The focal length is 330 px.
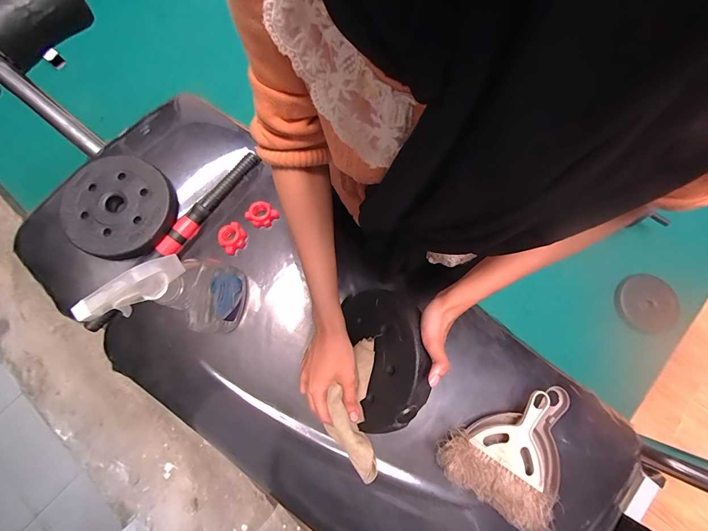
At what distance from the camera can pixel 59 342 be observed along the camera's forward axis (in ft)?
3.406

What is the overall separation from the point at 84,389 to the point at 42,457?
0.483 metres

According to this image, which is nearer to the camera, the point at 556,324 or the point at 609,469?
the point at 609,469

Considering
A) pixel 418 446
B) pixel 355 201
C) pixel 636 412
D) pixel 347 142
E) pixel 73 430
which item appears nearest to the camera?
pixel 347 142

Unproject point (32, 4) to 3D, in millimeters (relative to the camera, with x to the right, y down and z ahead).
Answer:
(-702, -570, 712)

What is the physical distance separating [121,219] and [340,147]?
1.506 ft

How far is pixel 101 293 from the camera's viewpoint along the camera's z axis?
285mm

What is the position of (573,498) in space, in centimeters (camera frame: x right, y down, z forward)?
(34.5, 36.6, 51.6)

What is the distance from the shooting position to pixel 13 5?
2.269 ft

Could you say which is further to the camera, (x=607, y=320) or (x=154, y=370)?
(x=607, y=320)

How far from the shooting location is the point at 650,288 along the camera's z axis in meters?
1.179

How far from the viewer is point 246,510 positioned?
3.182 feet

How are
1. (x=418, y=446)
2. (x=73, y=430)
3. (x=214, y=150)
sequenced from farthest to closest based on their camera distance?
(x=73, y=430) > (x=214, y=150) > (x=418, y=446)

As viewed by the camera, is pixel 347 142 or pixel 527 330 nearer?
pixel 347 142

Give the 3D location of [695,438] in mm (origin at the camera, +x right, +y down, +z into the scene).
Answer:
(1225, 622, 1179)

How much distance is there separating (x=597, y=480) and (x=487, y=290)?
0.433 m

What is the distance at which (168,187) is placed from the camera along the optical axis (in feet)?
1.807

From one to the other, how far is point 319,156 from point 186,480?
1111mm

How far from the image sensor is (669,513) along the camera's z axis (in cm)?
108.8

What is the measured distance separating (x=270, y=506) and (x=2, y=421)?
3.461ft

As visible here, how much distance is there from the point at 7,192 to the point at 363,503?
141.5 cm

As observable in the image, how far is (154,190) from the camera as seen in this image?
1.795ft

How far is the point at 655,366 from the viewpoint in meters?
1.163
